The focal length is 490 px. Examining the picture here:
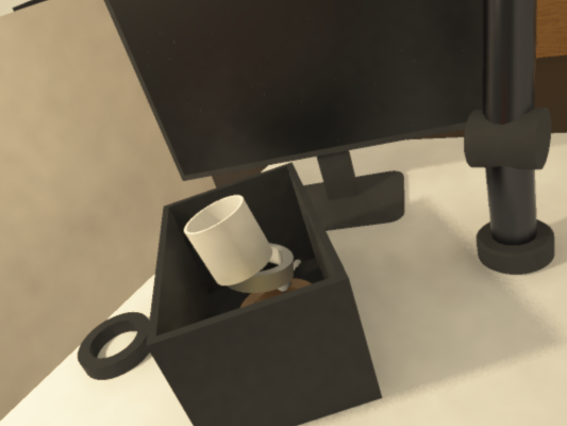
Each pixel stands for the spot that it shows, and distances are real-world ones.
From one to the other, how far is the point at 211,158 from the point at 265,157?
10.5 cm

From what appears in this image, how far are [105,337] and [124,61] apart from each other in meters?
0.734

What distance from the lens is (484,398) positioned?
0.503m

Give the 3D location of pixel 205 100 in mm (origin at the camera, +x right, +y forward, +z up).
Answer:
(-135, 851, 195)

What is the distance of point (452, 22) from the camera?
0.715 metres

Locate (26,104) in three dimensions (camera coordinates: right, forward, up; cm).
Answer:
(-53.6, 100.6, 22.5)

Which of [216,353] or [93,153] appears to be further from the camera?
[93,153]

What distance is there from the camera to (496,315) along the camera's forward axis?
0.591 m

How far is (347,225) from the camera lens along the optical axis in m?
0.837

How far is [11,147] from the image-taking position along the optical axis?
0.984 meters

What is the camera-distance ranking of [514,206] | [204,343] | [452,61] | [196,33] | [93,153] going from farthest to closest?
[93,153]
[196,33]
[452,61]
[514,206]
[204,343]

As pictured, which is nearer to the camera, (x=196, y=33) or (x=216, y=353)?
(x=216, y=353)

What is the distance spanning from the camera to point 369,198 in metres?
0.886

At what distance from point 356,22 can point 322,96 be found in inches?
4.86

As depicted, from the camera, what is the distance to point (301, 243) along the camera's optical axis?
2.539 feet

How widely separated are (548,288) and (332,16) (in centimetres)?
47.6

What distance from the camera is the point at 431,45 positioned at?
2.414 feet
